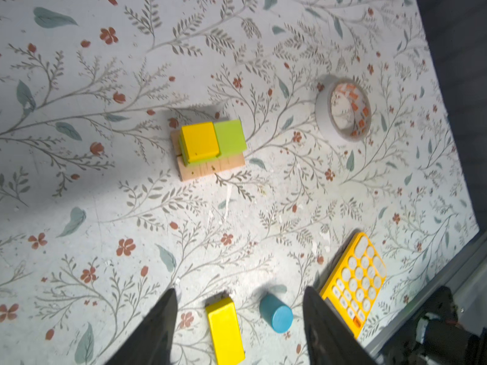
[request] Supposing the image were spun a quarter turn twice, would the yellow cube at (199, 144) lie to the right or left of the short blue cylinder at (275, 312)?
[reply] right
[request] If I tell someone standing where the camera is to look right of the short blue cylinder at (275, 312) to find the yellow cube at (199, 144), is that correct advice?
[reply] no
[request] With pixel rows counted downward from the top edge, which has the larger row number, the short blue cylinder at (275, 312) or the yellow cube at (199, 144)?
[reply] the short blue cylinder
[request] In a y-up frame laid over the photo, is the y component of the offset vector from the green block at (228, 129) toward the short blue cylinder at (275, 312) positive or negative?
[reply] negative
